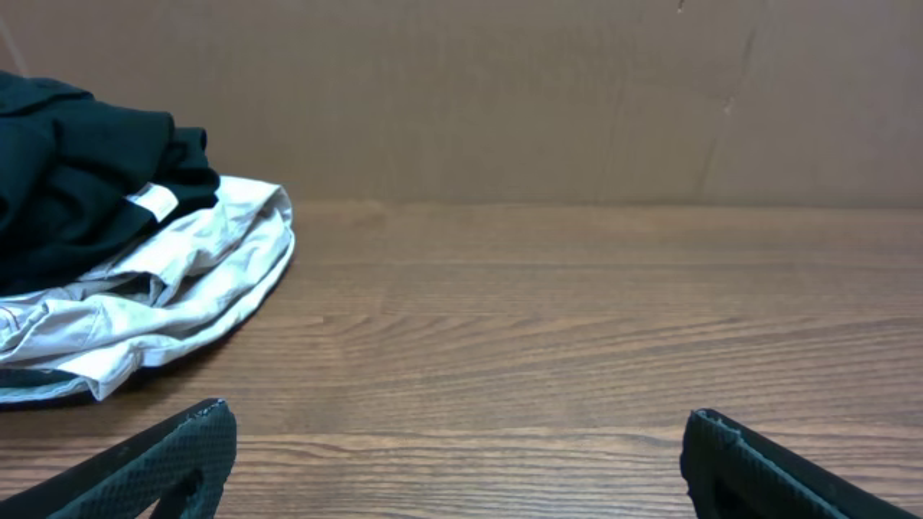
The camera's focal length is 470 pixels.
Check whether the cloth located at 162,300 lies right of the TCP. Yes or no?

No

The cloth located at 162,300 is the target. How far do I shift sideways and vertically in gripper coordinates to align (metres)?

left: 0.204; down: 0.091

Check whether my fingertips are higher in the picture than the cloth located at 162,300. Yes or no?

No

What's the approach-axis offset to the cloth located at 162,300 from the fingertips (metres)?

0.200

